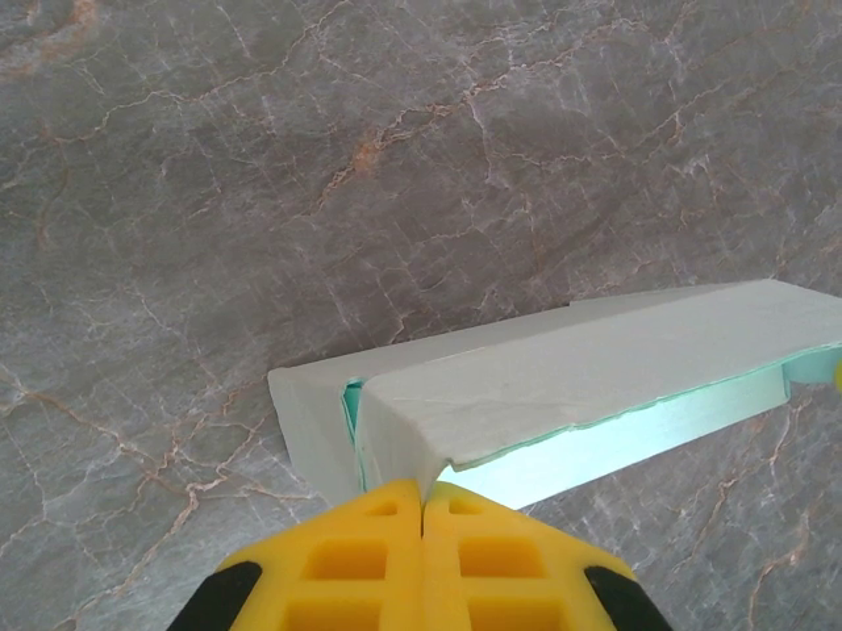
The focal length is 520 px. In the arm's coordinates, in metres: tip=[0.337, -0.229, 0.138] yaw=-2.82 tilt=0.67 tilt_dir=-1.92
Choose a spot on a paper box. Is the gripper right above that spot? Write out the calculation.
Paper box: pixel (519, 410)
Where the gripper would land: (309, 437)
Error right in the picture ≈ 0.018 m
Error up in the picture ≈ 0.017 m
Picture right, in the arm's axes = (cos(yaw), sin(yaw)) = (cos(-2.82), sin(-2.82)) = (-0.949, -0.316)
Picture up, in the arm's axes = (-sin(yaw), cos(yaw)) = (0.316, -0.949)
Move = error right × picture right + error up × picture up = 0.018 × (-0.949, -0.316) + 0.017 × (0.316, -0.949) = (-0.012, -0.022) m
Target = tip + move = (0.337, -0.229) + (-0.012, -0.022) = (0.325, -0.251) m
Distance to move = √((-0.012)² + (-0.022)²) = 0.025 m
Lined up (within 0.02 m)? 0.025 ≥ 0.02, so no
